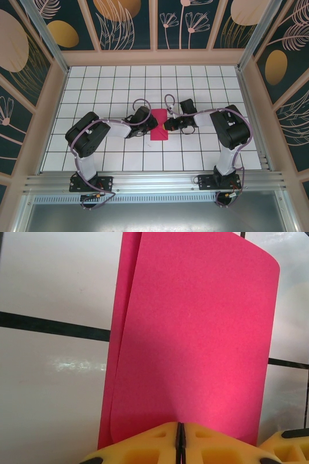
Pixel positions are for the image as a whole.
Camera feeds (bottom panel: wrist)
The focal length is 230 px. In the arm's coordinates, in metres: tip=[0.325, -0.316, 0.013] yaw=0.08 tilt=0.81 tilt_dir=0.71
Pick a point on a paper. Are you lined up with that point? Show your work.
Paper: at (190, 342)
Going straight down, the gripper lands at: (173, 429)
Offset right in the image ≈ 0.009 m
Offset up in the image ≈ 0.037 m
Image right, in the arm's axes = (cos(yaw), sin(yaw)) = (cos(0.08), sin(0.08)) = (0.997, 0.080)
Image up, in the arm's axes = (-sin(yaw), cos(yaw)) = (-0.080, 0.997)
Move = offset right × image right + offset up × image up = 0.009 × (0.997, 0.080) + 0.037 × (-0.080, 0.997) = (0.006, 0.038) m
Goal = tip + move = (0.325, -0.316) + (0.006, 0.038) = (0.331, -0.278) m
Length of the move = √(0.006² + 0.038²) = 0.038 m
Lined up (within 0.02 m)? 0.038 ≥ 0.02, so no
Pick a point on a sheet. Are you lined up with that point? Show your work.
Sheet: at (190, 325)
Going straight down, the gripper lands at: (173, 429)
Offset right in the image ≈ 0.009 m
Offset up in the image ≈ 0.044 m
Image right, in the arm's axes = (cos(yaw), sin(yaw)) = (cos(0.08), sin(0.08)) = (0.997, 0.080)
Image up, in the arm's axes = (-sin(yaw), cos(yaw)) = (-0.080, 0.997)
Move = offset right × image right + offset up × image up = 0.009 × (0.997, 0.080) + 0.044 × (-0.080, 0.997) = (0.005, 0.045) m
Goal = tip + move = (0.325, -0.316) + (0.005, 0.045) = (0.330, -0.271) m
Length of the move = √(0.005² + 0.045²) = 0.045 m
Lined up (within 0.02 m)? 0.045 ≥ 0.02, so no
